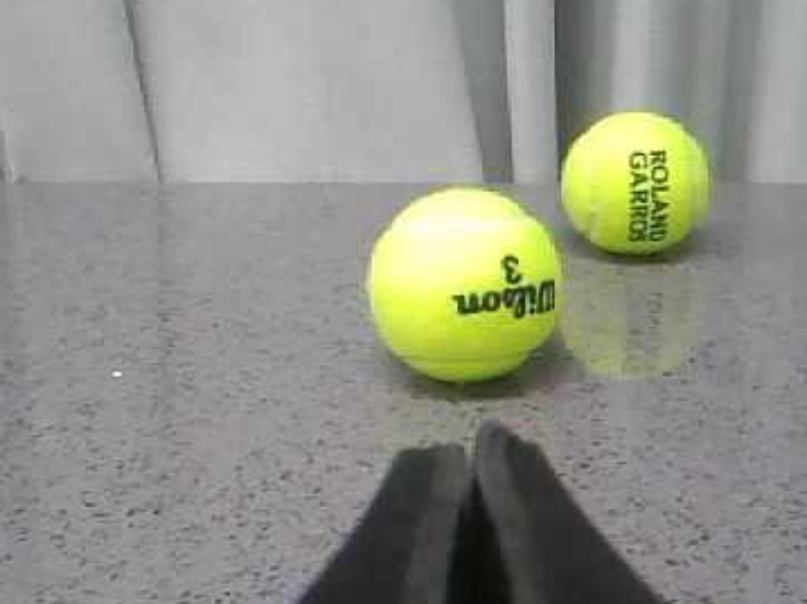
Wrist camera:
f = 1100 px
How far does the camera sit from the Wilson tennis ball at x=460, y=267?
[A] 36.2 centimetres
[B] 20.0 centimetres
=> A
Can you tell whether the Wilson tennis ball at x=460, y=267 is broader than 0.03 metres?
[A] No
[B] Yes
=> B
